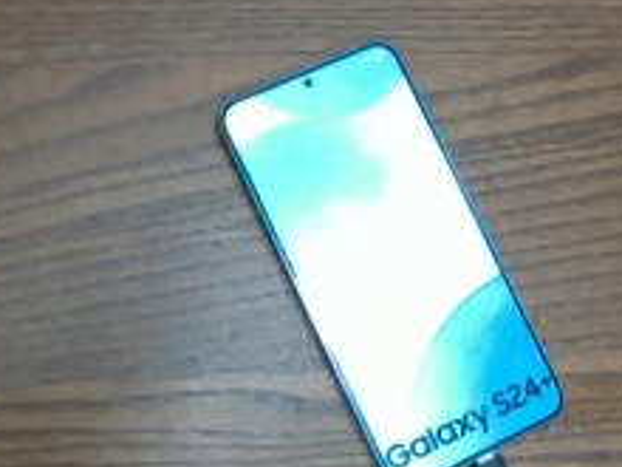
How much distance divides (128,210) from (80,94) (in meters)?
0.048

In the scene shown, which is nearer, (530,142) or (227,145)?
(227,145)

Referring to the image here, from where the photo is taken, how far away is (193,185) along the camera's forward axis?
346mm

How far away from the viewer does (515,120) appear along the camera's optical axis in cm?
37.5

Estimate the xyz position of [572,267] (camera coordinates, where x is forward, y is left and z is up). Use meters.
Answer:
(0.366, -0.103, -0.014)

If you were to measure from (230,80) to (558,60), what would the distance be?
13.4cm

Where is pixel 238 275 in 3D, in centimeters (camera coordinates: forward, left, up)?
(34.1, 2.7, -1.6)

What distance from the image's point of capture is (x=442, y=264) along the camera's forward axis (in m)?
0.346

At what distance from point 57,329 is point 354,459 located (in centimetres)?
11.8

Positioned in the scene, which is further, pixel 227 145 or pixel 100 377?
pixel 227 145

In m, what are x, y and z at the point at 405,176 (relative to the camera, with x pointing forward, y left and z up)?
(0.351, -0.035, 0.021)

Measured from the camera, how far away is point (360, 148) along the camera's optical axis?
350 millimetres

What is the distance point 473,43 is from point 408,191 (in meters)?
0.072

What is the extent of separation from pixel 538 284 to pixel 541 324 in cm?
1.6

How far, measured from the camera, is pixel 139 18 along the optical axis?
14.01 inches

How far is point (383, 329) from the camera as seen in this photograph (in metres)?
0.338

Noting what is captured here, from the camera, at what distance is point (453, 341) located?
34.1cm

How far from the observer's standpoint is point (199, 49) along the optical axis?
357 millimetres

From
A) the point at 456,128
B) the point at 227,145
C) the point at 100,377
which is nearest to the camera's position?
the point at 100,377

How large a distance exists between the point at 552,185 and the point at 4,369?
0.221 metres

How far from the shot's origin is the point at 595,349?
0.360 m

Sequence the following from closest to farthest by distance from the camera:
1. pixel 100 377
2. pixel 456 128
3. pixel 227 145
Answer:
pixel 100 377 < pixel 227 145 < pixel 456 128
